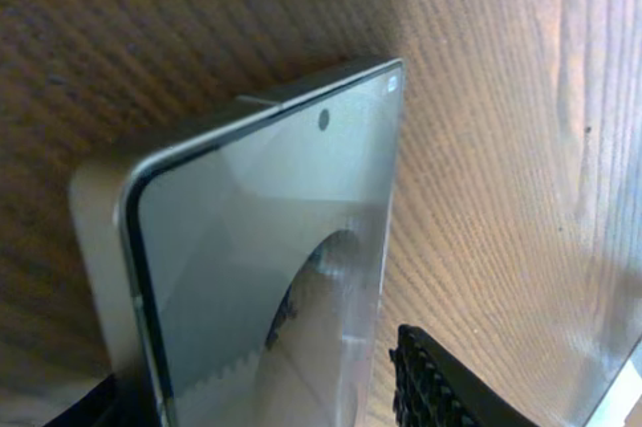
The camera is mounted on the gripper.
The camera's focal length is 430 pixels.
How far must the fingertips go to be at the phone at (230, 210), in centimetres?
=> 4.1 centimetres.
